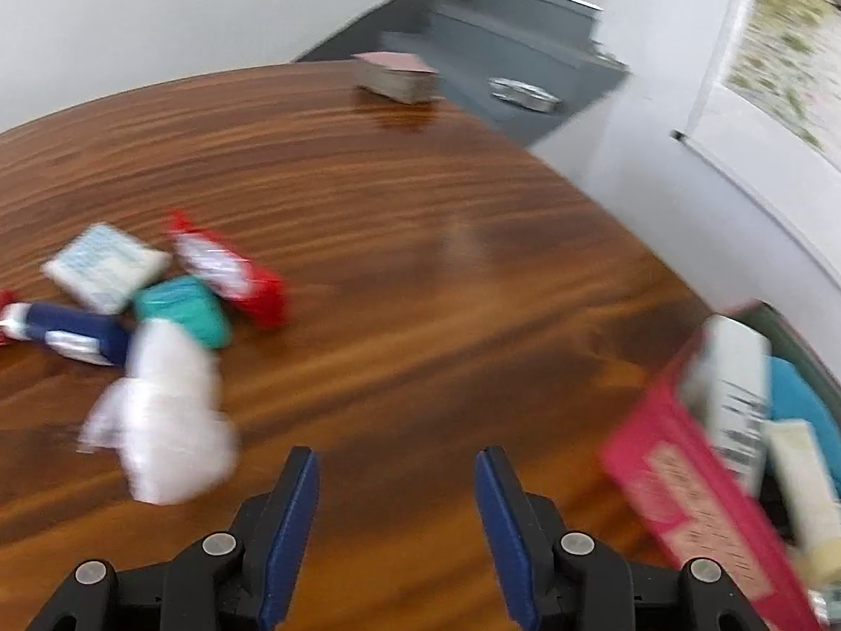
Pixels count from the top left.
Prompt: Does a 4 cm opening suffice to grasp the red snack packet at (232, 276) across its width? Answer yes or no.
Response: yes

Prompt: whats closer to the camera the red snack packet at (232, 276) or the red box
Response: The red box is nearer.

